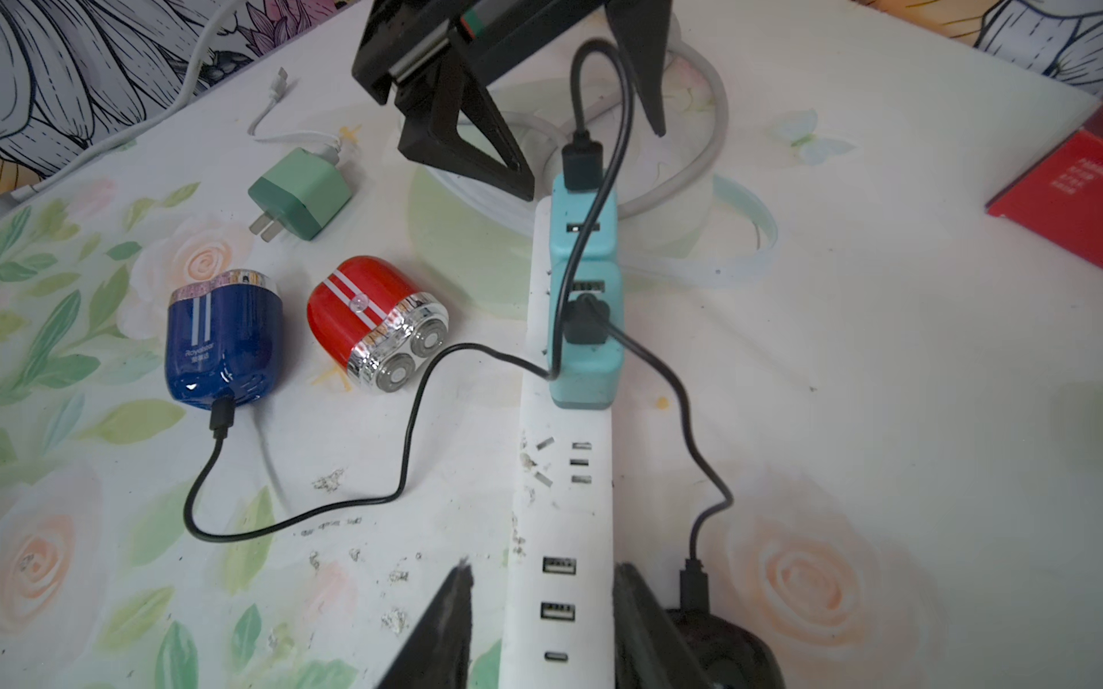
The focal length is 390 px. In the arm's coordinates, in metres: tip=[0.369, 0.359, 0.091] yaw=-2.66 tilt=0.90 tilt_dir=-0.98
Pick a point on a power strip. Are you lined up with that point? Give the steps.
Power strip: pixel (566, 506)
Spot straight below the gripper: (563, 570)
Error right in the picture ≈ 0.001 m
Error up in the picture ≈ 0.021 m
Picture right, in the arm's axes = (cos(yaw), sin(yaw)) = (cos(-2.66), sin(-2.66)) = (-0.886, -0.463)
Picture up, in the arm's axes = (-sin(yaw), cos(yaw)) = (0.463, -0.886)
Move = error right × picture right + error up × picture up = 0.001 × (-0.886, -0.463) + 0.021 × (0.463, -0.886) = (0.009, -0.019) m
New position = tip + move = (0.369, 0.359) + (0.009, -0.019) = (0.378, 0.340) m
Length of the move = √(0.009² + (-0.019)²) = 0.021 m
Lined up (within 0.02 m)? 0.021 ≥ 0.02, so no
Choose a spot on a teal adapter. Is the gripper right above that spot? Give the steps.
Teal adapter: pixel (604, 243)
Spot straight below the gripper: (563, 570)
Error right in the picture ≈ 0.020 m
Error up in the picture ≈ 0.101 m
Picture right, in the arm's axes = (cos(yaw), sin(yaw)) = (cos(-2.66), sin(-2.66)) = (-0.886, -0.463)
Picture up, in the arm's axes = (-sin(yaw), cos(yaw)) = (0.463, -0.886)
Move = error right × picture right + error up × picture up = 0.020 × (-0.886, -0.463) + 0.101 × (0.463, -0.886) = (0.029, -0.099) m
New position = tip + move = (0.369, 0.359) + (0.029, -0.099) = (0.398, 0.260) m
Length of the move = √(0.029² + (-0.099)²) = 0.103 m
Lined up (within 0.02 m)? 0.103 ≥ 0.02, so no
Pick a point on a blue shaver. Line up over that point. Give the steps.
Blue shaver: pixel (224, 340)
Spot straight below the gripper: (563, 570)
Error right in the picture ≈ -0.173 m
Error up in the picture ≈ 0.097 m
Picture right, in the arm's axes = (cos(yaw), sin(yaw)) = (cos(-2.66), sin(-2.66)) = (-0.886, -0.463)
Picture up, in the arm's axes = (-sin(yaw), cos(yaw)) = (0.463, -0.886)
Move = error right × picture right + error up × picture up = -0.173 × (-0.886, -0.463) + 0.097 × (0.463, -0.886) = (0.198, -0.006) m
New position = tip + move = (0.369, 0.359) + (0.198, -0.006) = (0.567, 0.353) m
Length of the move = √(0.198² + (-0.006)²) = 0.198 m
Lined up before moving (within 0.02 m)? 0.198 ≥ 0.02, so no
